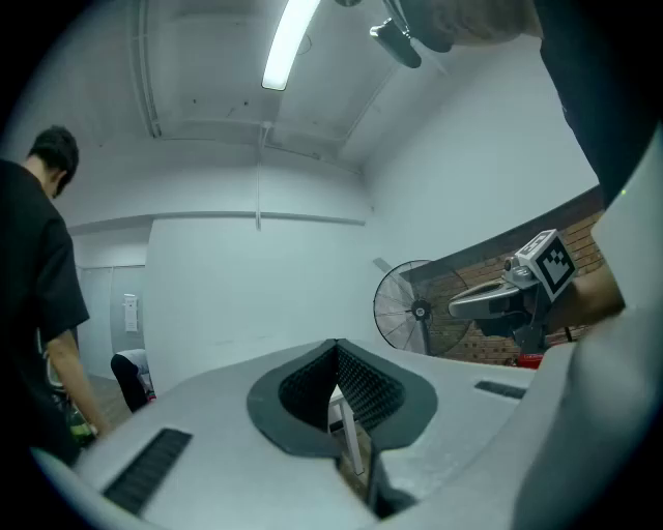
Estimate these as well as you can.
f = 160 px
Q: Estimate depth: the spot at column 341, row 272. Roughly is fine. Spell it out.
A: one hundred fifty-eight centimetres
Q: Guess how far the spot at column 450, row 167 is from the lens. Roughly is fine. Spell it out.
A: one hundred eleven centimetres
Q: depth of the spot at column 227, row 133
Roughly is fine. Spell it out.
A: one hundred forty centimetres
